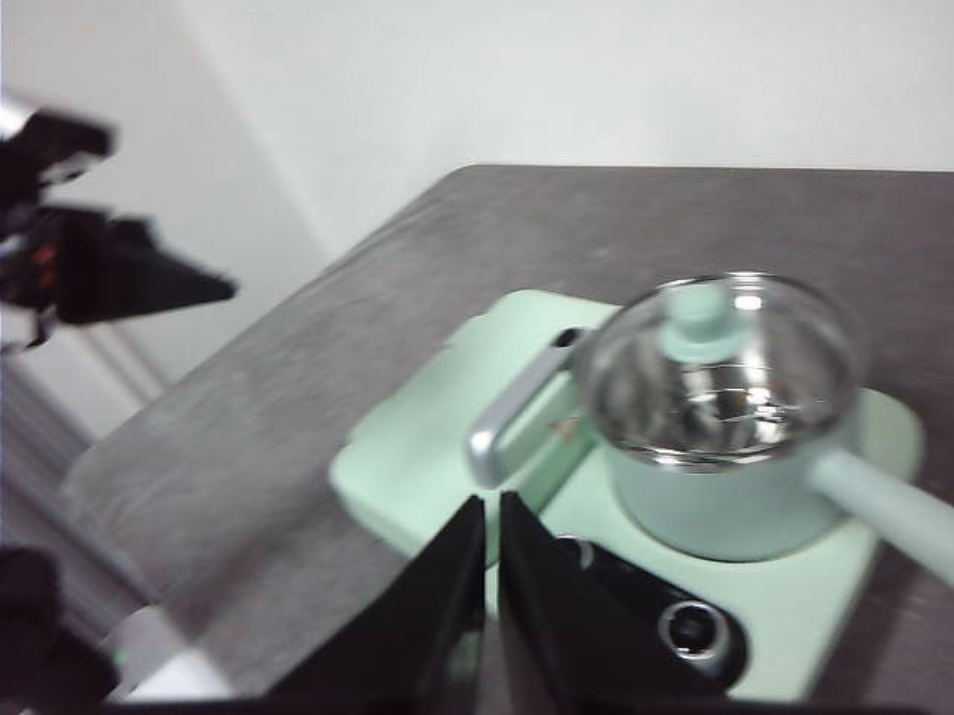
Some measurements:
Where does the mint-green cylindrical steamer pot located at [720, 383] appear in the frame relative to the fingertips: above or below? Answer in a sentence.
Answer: In the frame, the mint-green cylindrical steamer pot located at [720, 383] is above the fingertips.
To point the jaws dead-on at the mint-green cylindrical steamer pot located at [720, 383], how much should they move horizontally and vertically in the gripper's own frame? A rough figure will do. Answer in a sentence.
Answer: It's 133 mm right and 83 mm down in the gripper's frame.
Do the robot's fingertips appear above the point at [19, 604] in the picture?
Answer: Yes.
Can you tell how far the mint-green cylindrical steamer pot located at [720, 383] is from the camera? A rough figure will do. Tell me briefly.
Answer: Estimated at 387 mm.
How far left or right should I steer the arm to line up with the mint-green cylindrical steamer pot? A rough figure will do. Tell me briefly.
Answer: Close to 133 mm right.
